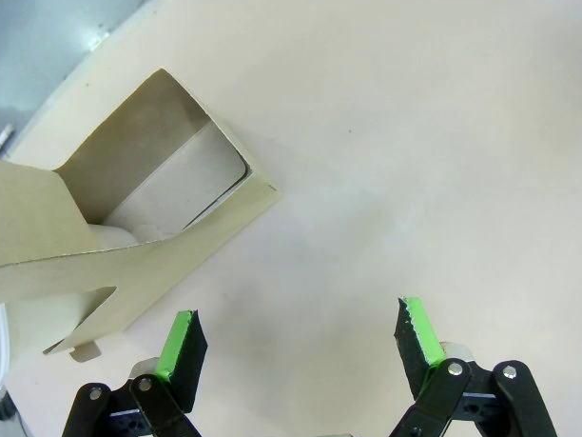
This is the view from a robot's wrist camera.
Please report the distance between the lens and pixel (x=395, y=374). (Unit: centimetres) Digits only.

22.0

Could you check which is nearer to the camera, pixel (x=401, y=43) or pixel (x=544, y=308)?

pixel (x=544, y=308)

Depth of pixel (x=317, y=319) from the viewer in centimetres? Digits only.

23.3

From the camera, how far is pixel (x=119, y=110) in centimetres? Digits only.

17.0

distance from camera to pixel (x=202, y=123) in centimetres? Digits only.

25.2

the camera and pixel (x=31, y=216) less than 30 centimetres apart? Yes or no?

Yes

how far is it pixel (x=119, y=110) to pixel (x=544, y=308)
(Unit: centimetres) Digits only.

31.8

